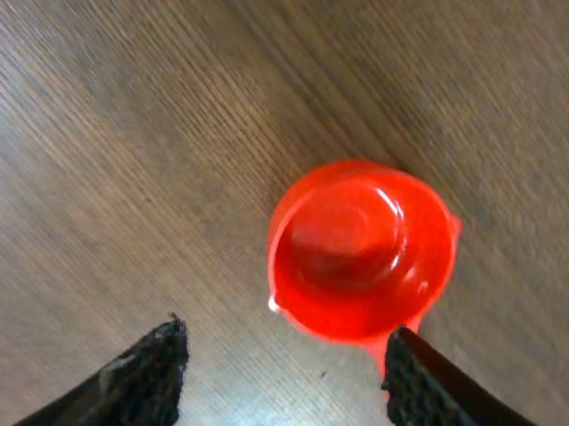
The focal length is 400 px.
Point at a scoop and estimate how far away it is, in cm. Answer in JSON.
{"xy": [363, 230], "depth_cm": 14.6}
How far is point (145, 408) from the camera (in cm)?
6.9
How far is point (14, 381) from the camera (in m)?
0.15
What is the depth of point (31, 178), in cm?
13.5
